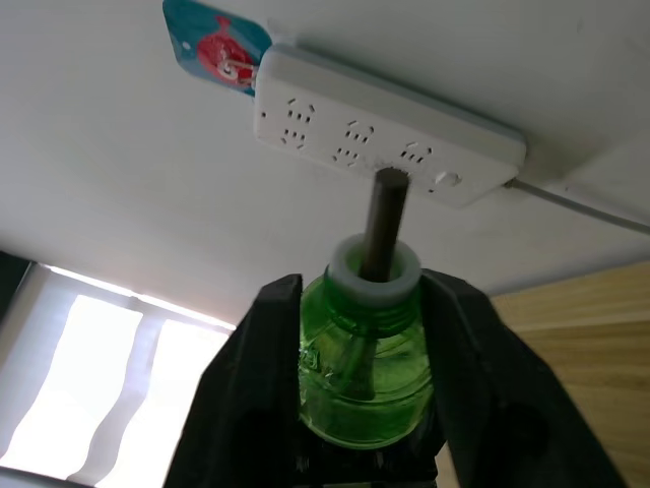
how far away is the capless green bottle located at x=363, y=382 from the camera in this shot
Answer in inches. 3.8 in
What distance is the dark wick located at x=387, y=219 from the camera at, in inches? 3.1 in
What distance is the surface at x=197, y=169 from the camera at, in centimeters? 44.7 cm
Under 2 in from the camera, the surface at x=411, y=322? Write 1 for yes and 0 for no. 0
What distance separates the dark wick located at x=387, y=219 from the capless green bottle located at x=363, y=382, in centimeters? 4.3 cm
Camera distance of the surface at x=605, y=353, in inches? 13.8 in
